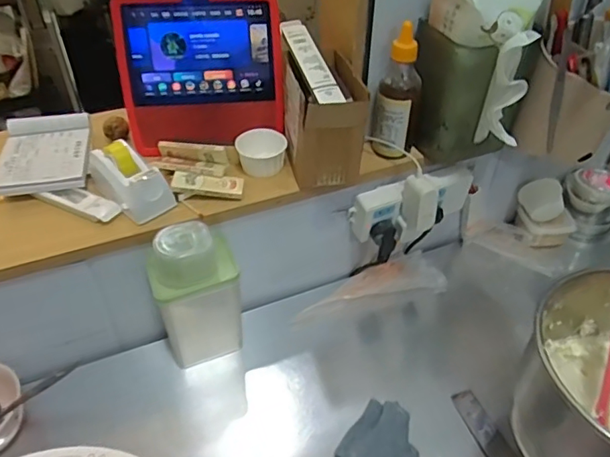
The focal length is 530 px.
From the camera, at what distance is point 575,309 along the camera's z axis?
628 mm

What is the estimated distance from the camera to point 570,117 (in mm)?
699

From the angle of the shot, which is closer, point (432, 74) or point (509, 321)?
point (432, 74)

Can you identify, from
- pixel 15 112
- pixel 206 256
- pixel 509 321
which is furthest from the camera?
pixel 15 112

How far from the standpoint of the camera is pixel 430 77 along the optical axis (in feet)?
2.21

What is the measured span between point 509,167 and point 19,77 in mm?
1943

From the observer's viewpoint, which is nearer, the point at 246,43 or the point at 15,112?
the point at 246,43

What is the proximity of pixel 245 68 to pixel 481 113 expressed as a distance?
314 millimetres

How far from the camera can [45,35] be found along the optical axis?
7.616 ft

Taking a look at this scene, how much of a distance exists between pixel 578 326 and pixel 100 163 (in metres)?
0.61

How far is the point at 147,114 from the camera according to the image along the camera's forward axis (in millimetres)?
711

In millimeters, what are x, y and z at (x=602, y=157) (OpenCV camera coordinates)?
(544, -129, 965)

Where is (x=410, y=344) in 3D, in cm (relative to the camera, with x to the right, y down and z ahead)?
(18.7, 20.5, 93.5)

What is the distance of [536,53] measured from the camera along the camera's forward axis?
67.4cm

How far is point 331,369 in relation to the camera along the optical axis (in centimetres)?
89.1

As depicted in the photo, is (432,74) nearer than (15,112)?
Yes

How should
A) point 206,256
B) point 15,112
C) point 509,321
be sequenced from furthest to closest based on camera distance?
point 15,112 > point 509,321 > point 206,256

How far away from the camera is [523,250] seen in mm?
855

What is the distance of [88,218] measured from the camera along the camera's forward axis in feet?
2.04

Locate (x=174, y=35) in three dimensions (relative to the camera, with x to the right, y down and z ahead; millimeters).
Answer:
(-167, -248, 676)

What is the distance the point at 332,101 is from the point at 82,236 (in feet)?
1.10

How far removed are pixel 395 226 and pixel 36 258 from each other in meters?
0.46

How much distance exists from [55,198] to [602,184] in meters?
0.87
